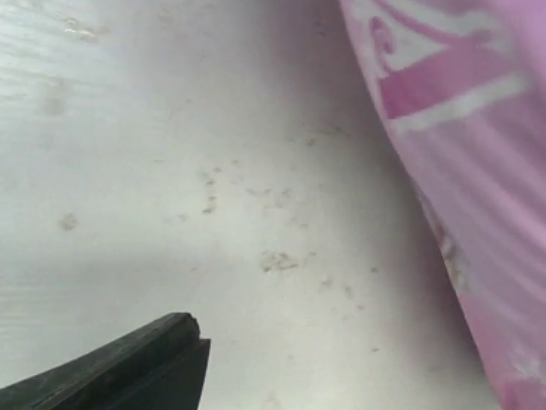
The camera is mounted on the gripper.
Given 0.2 m, is the point at (103, 202) nearer the camera than that?
1: No
2: Yes
Answer:
1: No
Depth reading at the point at (71, 272)?
1: 0.282 m
2: 0.169 m
Answer:
1: 0.282 m
How far into the scene is the point at (89, 2), counting from the camera?
1: 0.271 m
2: 0.185 m
Answer:
1: 0.271 m
Estimate depth: the point at (426, 301).
1: 0.133 m
2: 0.227 m
3: 0.388 m
Answer:
3: 0.388 m
Could you estimate how far the point at (214, 319) is from the camera?
1: 0.479 m
2: 0.210 m
3: 0.722 m
4: 0.317 m
Answer:
4: 0.317 m
What is the depth value of the point at (82, 253)?
1: 0.283 m
2: 0.150 m
3: 0.534 m
4: 1.007 m
Answer:
1: 0.283 m
For this image, determine the depth of the point at (138, 162).
1: 0.289 m
2: 0.415 m
Answer:
1: 0.289 m
